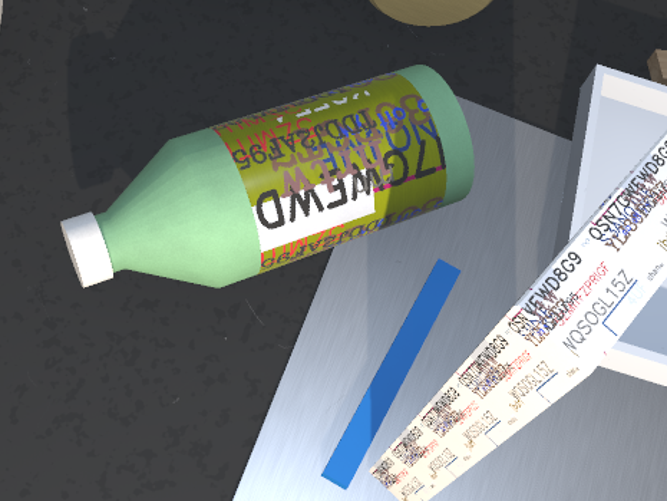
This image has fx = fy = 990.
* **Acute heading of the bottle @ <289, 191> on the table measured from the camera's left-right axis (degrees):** 25
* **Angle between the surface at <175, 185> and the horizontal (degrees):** 31
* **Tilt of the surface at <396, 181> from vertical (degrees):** 41
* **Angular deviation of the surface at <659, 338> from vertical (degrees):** 90
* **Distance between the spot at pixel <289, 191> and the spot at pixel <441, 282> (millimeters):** 101
